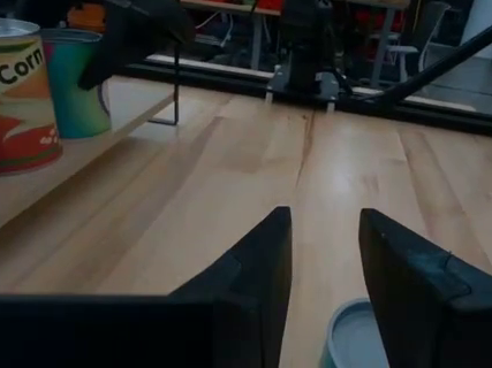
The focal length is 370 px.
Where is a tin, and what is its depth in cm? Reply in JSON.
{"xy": [82, 105], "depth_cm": 33.2}
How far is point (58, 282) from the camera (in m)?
0.25
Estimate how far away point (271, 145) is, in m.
0.49
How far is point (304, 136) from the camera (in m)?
0.54
